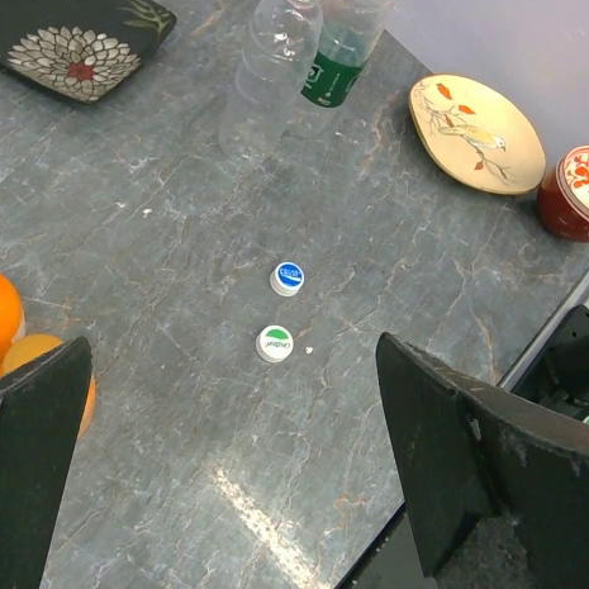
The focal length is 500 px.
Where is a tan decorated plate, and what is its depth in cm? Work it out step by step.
Position in the image: (475, 133)
Edges: (411, 91), (541, 179)
Span in the image = √((541 - 411)² + (179 - 91)²) = 157 px
Actual span ≈ 20.2 cm
Depth = focal length × actual span / span in the image = 500 × 20.2 / 157 = 64.3 cm
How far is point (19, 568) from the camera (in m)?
0.10
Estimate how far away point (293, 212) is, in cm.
53.0
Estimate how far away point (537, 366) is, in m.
0.52
